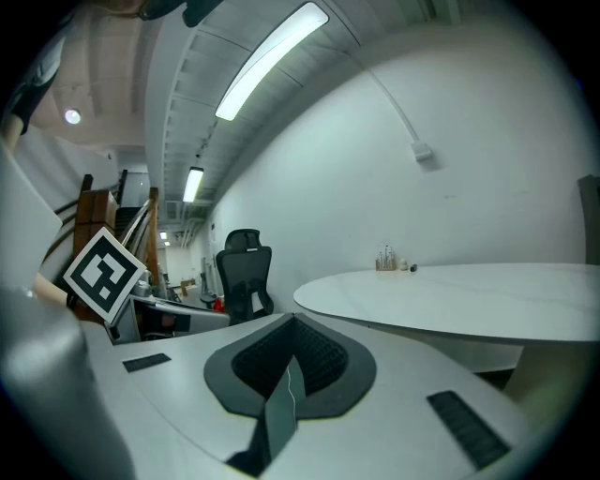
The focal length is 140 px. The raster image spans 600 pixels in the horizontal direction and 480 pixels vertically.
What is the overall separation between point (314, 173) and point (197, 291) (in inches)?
158.56

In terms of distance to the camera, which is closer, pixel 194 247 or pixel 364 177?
pixel 364 177

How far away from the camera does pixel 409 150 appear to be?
22.67 inches

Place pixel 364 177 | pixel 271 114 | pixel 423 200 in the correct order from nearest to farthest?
pixel 423 200 < pixel 364 177 < pixel 271 114

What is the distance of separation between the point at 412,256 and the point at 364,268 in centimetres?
27.6

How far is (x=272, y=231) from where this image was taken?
1.40 m

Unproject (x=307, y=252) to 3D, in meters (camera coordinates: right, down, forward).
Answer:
(0.067, 0.081, 1.096)

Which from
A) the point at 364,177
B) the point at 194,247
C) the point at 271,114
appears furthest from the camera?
the point at 194,247

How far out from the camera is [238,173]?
1948 mm

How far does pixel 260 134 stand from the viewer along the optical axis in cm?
157.8

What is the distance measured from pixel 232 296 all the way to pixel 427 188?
1412mm

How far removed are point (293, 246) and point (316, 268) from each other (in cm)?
28.8

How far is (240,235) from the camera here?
1045mm

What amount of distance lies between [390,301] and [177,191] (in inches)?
145.64

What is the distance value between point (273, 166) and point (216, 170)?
1535 mm

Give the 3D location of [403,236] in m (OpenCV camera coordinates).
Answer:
(0.543, -0.029, 0.642)

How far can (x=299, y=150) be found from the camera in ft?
3.67

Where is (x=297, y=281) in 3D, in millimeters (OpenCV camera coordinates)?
(-14, 338, 1186)

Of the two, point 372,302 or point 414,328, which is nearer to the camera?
point 414,328

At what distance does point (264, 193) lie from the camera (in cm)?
147.4

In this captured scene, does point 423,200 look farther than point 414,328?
Yes

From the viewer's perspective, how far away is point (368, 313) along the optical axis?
303 millimetres

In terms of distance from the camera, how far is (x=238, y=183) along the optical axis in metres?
1.94
